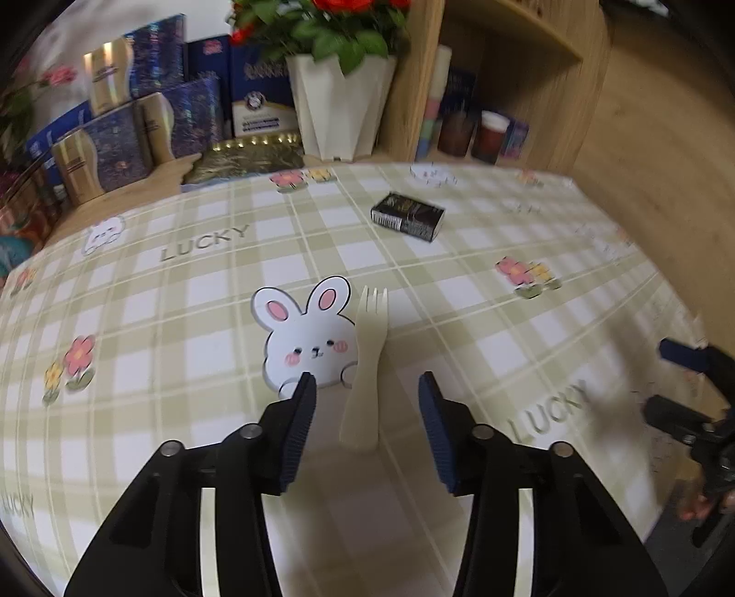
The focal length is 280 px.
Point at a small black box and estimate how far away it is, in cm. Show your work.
Pixel: (408, 215)
Opposite edges: (375, 204), (439, 226)
Size in the image = √((439 − 375)² + (226 − 204)²) = 68 px
Real size ≈ 6.4 cm
Distance = focal length × real size / size in the image = 280 × 6.4 / 68 = 26.4 cm
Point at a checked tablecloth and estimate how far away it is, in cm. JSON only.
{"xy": [193, 321], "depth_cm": 17.6}
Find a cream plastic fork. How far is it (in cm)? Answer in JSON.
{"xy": [367, 362], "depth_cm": 17.3}
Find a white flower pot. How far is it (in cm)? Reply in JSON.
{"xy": [337, 106], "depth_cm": 33.7}
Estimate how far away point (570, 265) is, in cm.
27.9
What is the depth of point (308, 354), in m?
0.173
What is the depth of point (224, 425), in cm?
13.6
